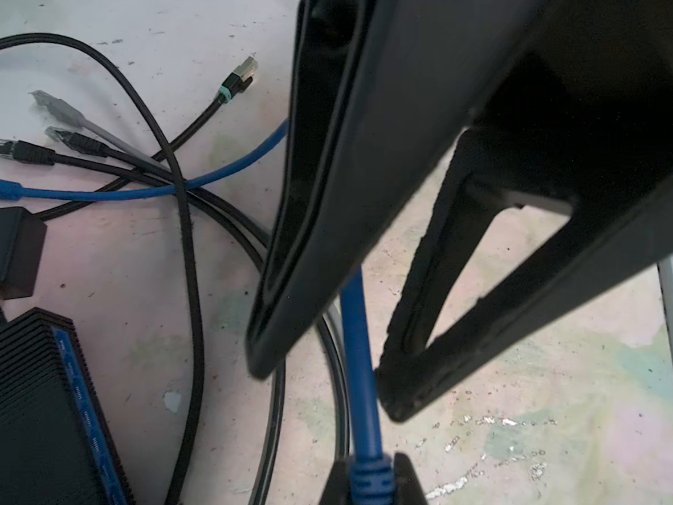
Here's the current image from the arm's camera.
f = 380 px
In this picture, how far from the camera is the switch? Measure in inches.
7.3 inches
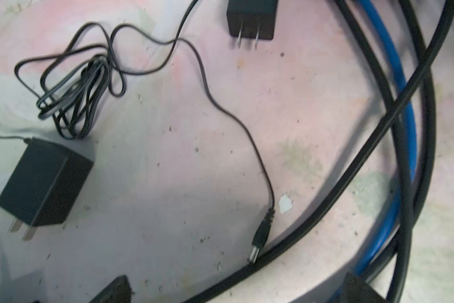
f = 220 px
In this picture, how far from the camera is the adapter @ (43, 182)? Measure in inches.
5.8 inches
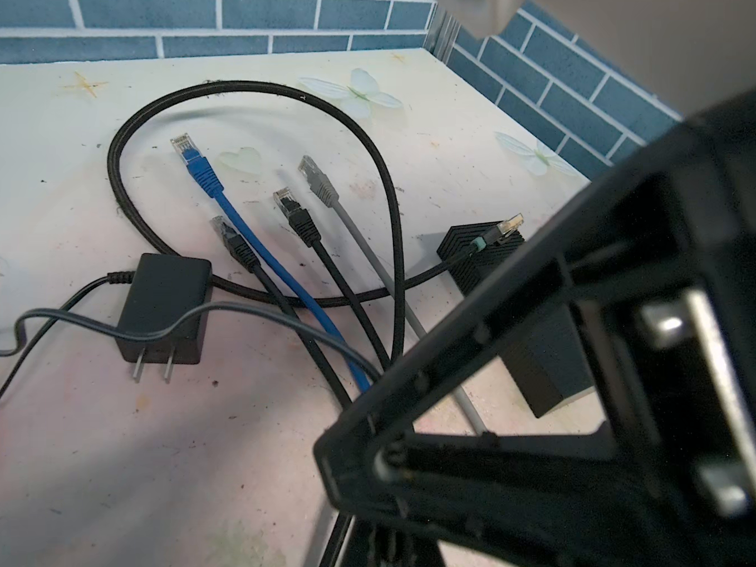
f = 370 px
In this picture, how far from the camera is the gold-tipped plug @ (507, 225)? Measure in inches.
11.0 inches
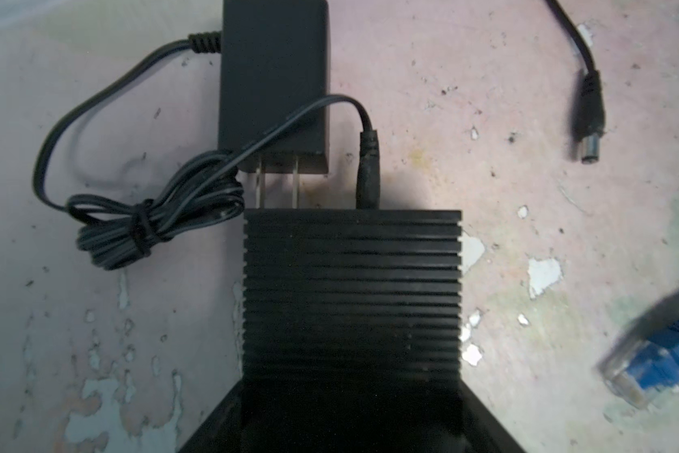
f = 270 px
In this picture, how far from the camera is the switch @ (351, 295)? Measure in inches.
3.0 inches
